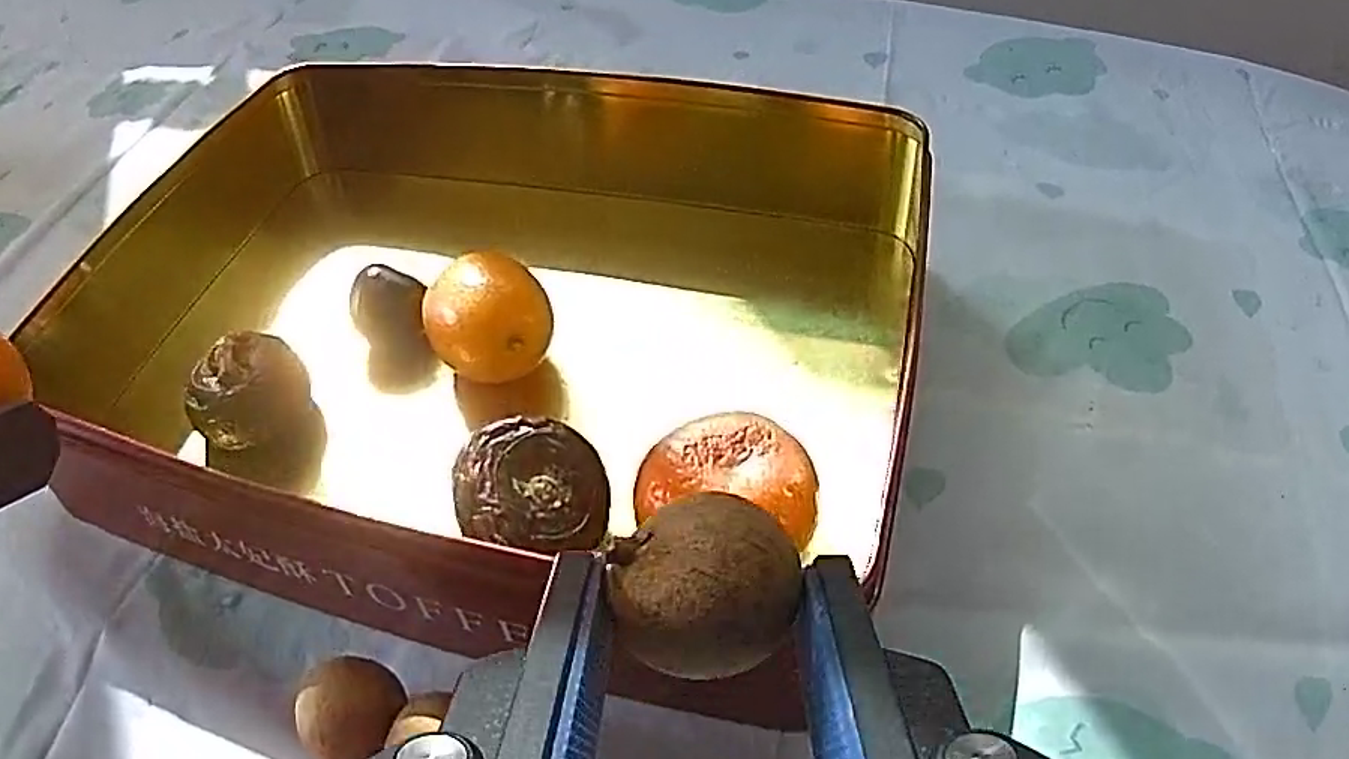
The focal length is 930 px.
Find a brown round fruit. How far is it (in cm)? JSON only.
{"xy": [701, 590], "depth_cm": 10.9}
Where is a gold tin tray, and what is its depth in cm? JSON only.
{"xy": [725, 245], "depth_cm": 30.3}
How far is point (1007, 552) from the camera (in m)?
0.216
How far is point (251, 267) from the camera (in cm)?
30.3
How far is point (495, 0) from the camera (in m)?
0.454
